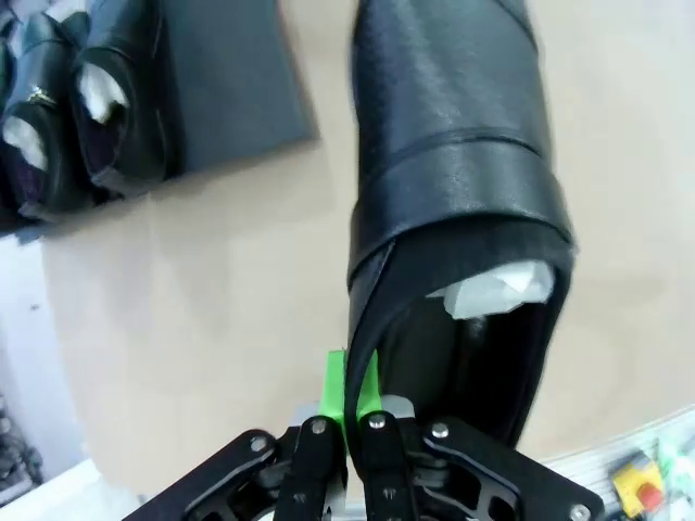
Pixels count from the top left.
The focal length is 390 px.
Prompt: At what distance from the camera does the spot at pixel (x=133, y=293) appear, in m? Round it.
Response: Around 0.44 metres

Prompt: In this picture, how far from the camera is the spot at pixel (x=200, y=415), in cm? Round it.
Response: Around 43 centimetres

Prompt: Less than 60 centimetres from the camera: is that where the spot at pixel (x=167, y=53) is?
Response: Yep

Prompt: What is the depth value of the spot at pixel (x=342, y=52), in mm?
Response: Around 398 millimetres

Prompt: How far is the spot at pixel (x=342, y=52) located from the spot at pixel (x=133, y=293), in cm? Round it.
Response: Around 38 centimetres

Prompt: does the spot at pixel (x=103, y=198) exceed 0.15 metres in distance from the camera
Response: Yep

